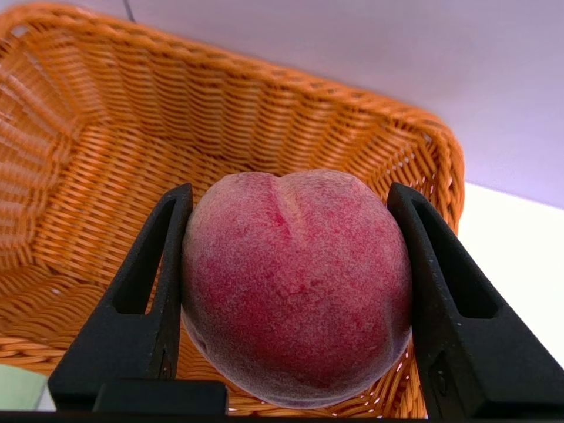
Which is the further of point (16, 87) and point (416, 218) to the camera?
point (16, 87)

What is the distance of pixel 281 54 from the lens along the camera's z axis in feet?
0.757

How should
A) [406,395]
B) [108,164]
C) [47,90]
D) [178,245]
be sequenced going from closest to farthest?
[178,245]
[406,395]
[47,90]
[108,164]

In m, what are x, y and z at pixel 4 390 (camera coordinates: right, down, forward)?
(-0.184, 0.119, 0.238)

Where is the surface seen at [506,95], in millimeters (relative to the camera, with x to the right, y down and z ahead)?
(127, -66, 225)

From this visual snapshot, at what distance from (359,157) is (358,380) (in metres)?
0.196

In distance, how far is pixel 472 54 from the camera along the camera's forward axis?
202 millimetres

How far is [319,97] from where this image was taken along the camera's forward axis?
0.761 feet

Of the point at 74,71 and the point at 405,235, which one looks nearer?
the point at 405,235

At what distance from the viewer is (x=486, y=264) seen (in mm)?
314

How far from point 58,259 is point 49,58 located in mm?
135

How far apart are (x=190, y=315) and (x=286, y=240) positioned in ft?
0.107

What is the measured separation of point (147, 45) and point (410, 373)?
9.33 inches

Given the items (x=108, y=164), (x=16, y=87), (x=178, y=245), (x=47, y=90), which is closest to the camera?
(x=178, y=245)

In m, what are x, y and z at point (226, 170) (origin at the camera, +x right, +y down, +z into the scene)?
(-0.044, -0.032, 0.294)

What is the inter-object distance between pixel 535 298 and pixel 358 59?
23.8cm

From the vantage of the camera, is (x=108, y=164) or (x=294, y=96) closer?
(x=294, y=96)

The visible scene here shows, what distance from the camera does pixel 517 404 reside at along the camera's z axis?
0.066 meters

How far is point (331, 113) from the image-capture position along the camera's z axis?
0.240m

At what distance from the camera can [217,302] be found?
0.293 feet

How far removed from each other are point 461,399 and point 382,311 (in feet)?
0.076

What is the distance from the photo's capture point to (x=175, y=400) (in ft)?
0.196

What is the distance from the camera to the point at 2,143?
226 mm
